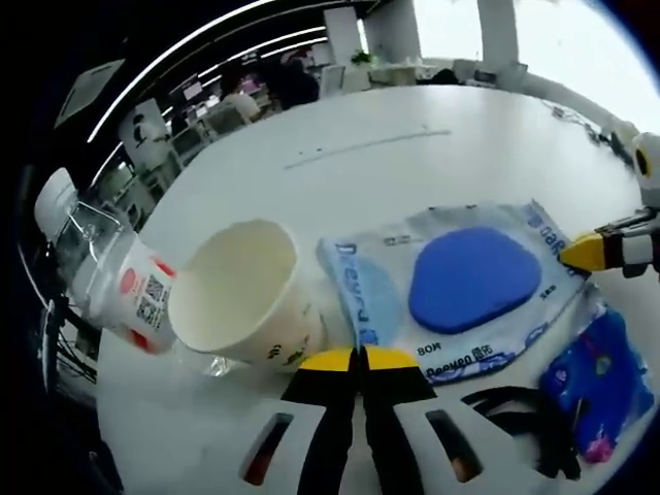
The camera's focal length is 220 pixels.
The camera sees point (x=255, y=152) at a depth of 43.0 centimeters.
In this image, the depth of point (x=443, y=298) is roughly 13.0 centimeters.
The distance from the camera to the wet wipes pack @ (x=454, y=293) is 13.0 centimeters.
